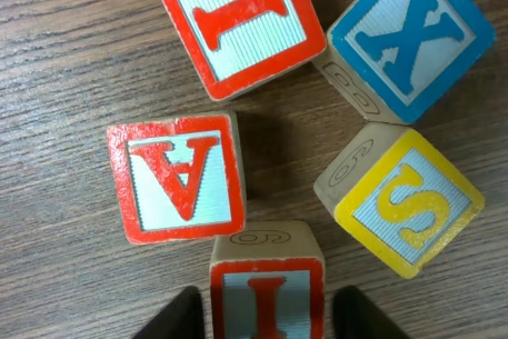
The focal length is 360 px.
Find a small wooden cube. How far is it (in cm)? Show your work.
Location: (267, 269)
Edges: (211, 291), (324, 288)
Span in the image = sqrt((324 - 211)**2 + (291 - 288)**2) = 113 px
True span ~ 2.8 cm
Distance from the camera = focal length * true span / span in the image = 360 * 2.8 / 113 = 8.9 cm
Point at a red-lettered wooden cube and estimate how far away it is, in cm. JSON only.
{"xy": [245, 20], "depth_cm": 8.0}
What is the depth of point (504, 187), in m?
0.124
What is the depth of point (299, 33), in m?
0.081
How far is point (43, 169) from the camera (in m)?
0.114
